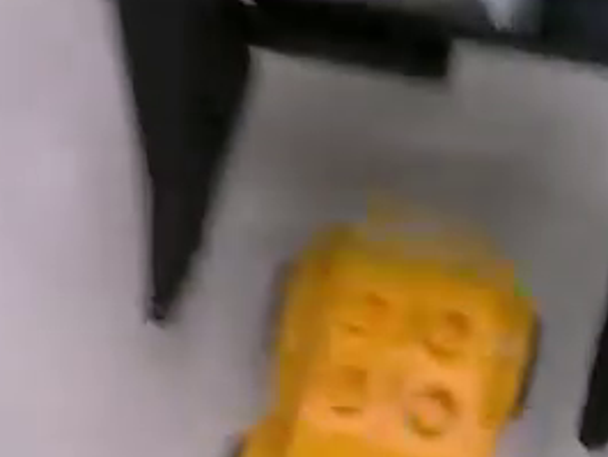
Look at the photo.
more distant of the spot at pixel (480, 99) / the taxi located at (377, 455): spot at pixel (480, 99)
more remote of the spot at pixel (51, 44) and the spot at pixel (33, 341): spot at pixel (51, 44)
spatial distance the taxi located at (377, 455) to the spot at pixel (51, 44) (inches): 6.5
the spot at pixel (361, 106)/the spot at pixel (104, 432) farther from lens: spot at pixel (361, 106)
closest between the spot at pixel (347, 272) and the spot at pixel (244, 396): spot at pixel (347, 272)
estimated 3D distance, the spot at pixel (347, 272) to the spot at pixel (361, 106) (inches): 3.3
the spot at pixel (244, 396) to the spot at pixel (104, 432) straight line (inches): 1.4
